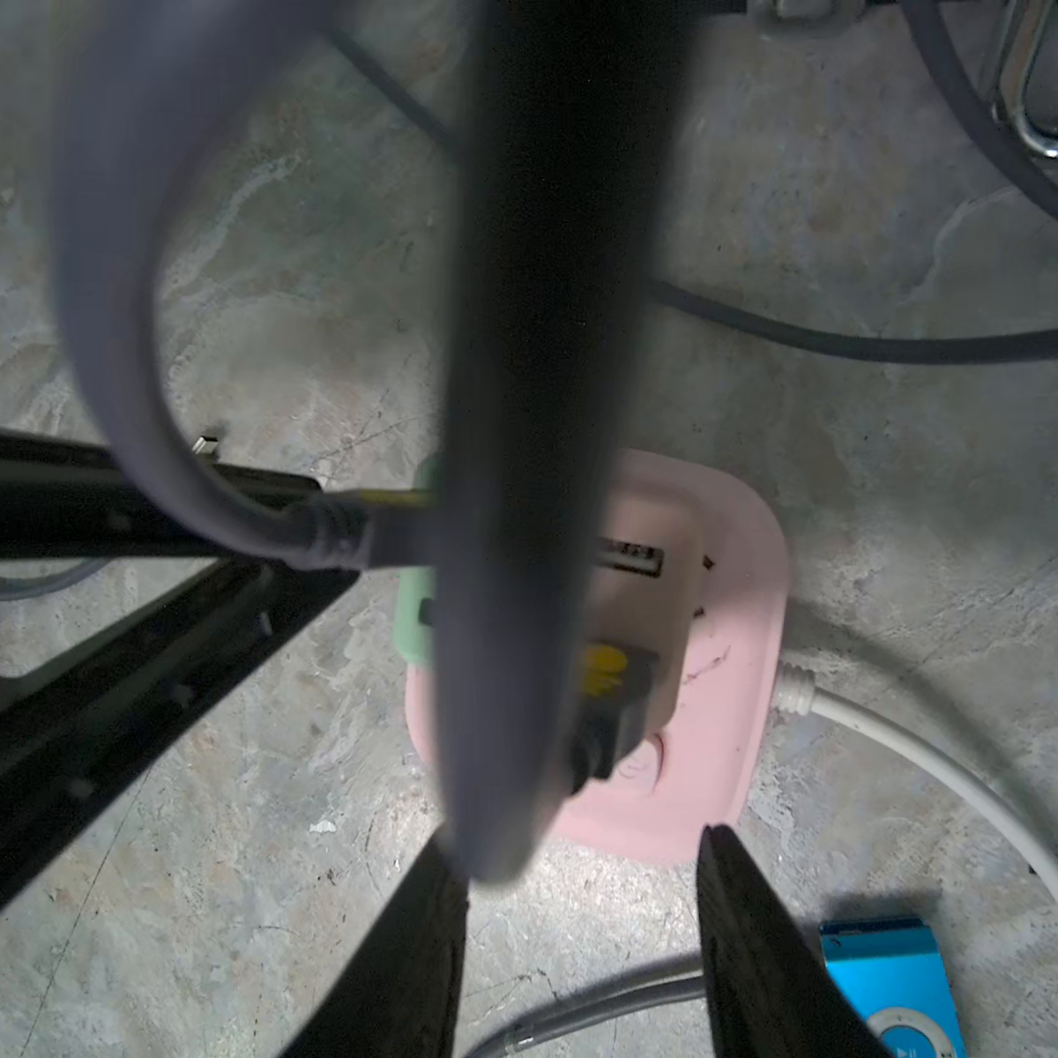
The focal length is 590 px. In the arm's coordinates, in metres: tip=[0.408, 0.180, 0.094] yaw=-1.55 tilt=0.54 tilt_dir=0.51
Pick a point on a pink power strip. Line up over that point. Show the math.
Pink power strip: at (678, 784)
Going straight down, the gripper lands at: (637, 744)
Error right in the image ≈ 0.010 m
Error up in the image ≈ -0.009 m
Image right, in the arm's axes = (cos(yaw), sin(yaw)) = (cos(-1.55), sin(-1.55)) = (0.021, -1.000)
Image up, in the arm's axes = (-sin(yaw), cos(yaw)) = (1.000, 0.021)
Move = error right × image right + error up × image up = 0.010 × (0.021, -1.000) + (-0.009) × (1.000, 0.021) = (-0.009, -0.010) m
New position = tip + move = (0.408, 0.180) + (-0.009, -0.010) = (0.399, 0.170) m
Length of the move = √((-0.009)² + (-0.010)²) = 0.013 m
Lined up before moving (within 0.02 m)? 0.013 < 0.02, so yes
